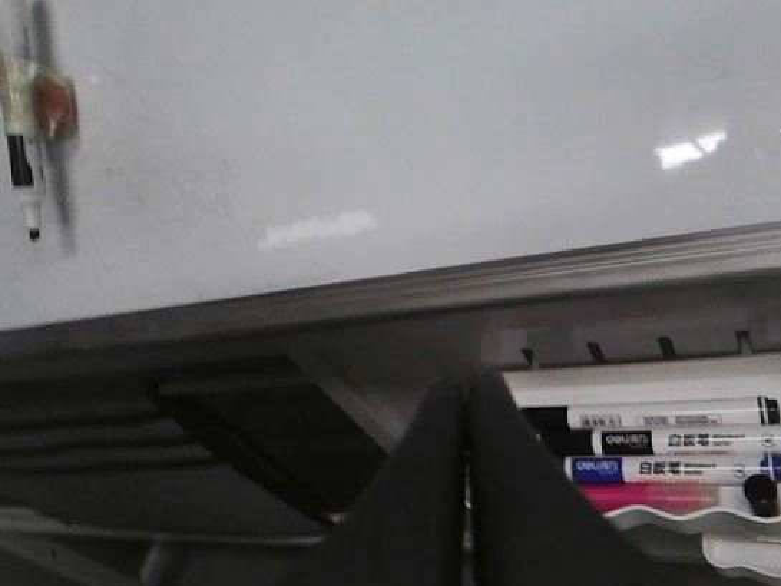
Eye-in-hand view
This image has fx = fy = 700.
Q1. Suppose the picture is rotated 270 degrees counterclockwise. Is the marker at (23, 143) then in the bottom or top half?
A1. top

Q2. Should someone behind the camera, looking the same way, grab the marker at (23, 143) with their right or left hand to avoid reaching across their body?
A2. left

